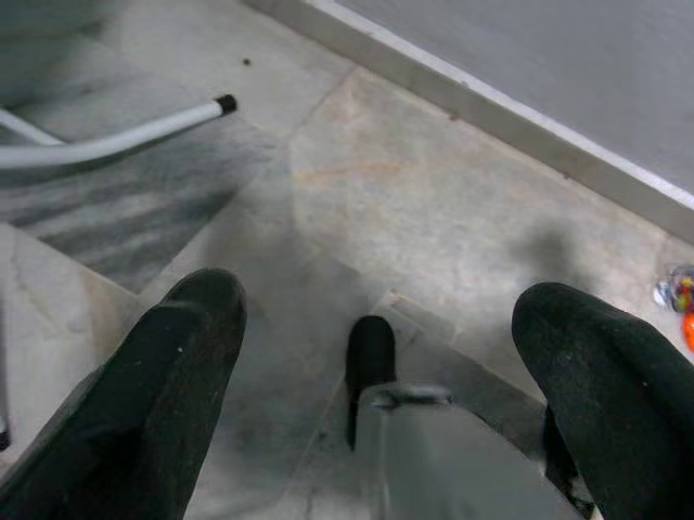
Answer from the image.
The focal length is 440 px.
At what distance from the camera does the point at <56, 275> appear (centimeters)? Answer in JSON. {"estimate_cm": 65.2}
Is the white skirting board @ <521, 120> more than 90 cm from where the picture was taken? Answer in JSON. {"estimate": false}
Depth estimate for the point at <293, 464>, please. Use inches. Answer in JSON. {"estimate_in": 24.7}
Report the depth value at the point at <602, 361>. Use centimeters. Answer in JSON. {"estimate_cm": 7.1}
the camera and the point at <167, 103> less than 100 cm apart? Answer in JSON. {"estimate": true}
